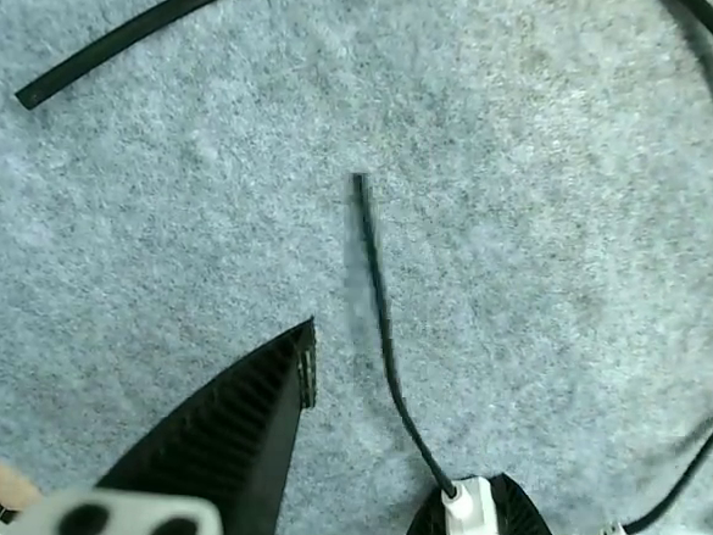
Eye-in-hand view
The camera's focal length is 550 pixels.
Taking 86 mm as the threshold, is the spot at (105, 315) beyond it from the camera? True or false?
True.
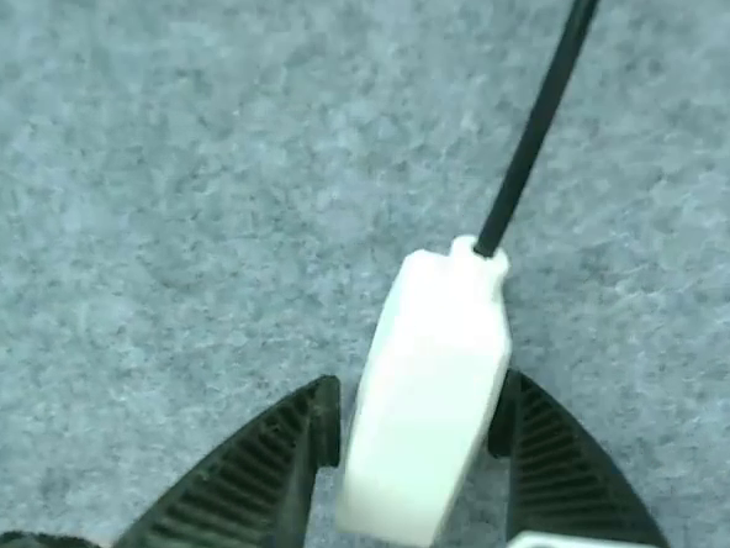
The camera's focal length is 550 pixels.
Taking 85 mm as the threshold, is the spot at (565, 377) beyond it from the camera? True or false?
True.
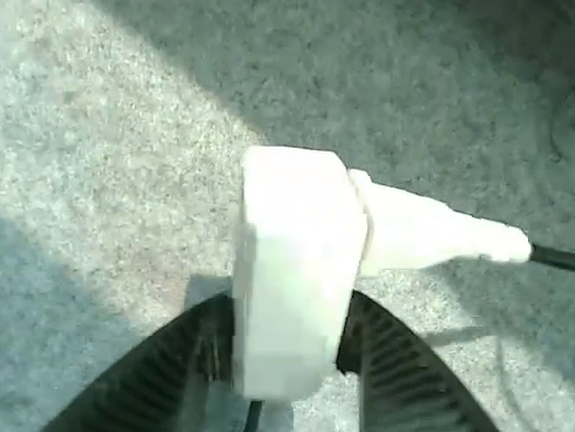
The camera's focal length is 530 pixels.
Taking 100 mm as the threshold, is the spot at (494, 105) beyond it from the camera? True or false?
True.
